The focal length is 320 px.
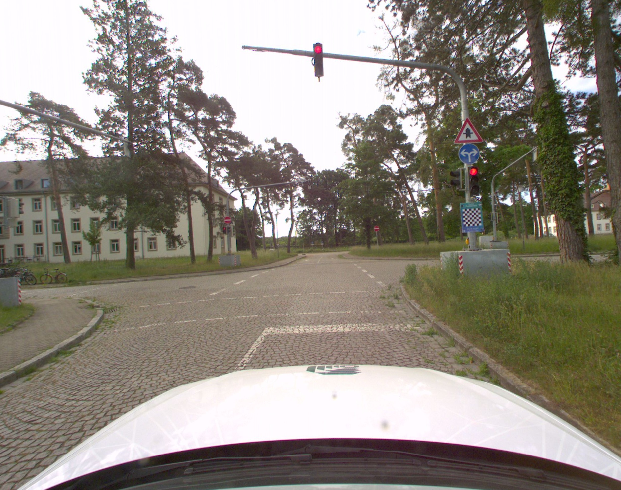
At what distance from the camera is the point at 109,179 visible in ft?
76.6

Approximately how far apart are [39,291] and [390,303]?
1820 cm

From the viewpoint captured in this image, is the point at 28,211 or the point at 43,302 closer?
the point at 43,302

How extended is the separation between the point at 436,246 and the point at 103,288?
25126 millimetres

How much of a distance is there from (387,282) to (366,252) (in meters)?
25.9

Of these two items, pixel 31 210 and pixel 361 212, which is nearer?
pixel 361 212

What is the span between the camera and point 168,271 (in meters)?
23.6

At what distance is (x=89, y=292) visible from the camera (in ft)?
50.7

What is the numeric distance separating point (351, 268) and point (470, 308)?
1533cm

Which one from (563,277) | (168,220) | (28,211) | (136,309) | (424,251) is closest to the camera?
(563,277)

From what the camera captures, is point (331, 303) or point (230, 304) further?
point (230, 304)

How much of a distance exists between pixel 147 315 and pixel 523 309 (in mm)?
8593

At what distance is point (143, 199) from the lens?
25.2m

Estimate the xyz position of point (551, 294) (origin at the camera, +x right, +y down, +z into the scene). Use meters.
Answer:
(4.08, 0.82, 5.20)

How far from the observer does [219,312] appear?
26.9ft

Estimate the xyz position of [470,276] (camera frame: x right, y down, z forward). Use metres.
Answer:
(3.66, 0.72, 7.14)

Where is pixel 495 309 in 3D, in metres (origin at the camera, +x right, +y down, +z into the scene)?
(2.99, 1.02, 5.03)

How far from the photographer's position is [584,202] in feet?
30.3

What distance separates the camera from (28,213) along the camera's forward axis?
172 feet

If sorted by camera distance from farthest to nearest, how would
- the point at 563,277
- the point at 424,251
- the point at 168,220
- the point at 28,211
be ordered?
1. the point at 28,211
2. the point at 424,251
3. the point at 168,220
4. the point at 563,277

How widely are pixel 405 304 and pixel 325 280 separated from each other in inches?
238

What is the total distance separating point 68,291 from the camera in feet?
52.8

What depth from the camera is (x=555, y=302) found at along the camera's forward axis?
5.15 m
